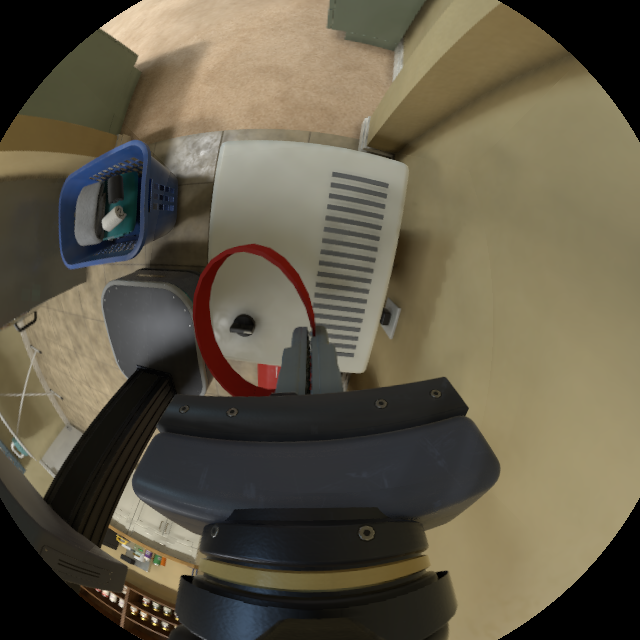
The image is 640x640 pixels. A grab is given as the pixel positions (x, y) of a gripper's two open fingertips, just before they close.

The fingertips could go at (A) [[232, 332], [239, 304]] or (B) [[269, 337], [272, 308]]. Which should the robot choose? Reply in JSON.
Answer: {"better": "A", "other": "misses"}

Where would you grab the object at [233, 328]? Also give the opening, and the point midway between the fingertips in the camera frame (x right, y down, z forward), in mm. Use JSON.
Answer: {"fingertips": [[226, 320], [263, 329]], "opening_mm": 53, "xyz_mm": [-102, 7, 288]}

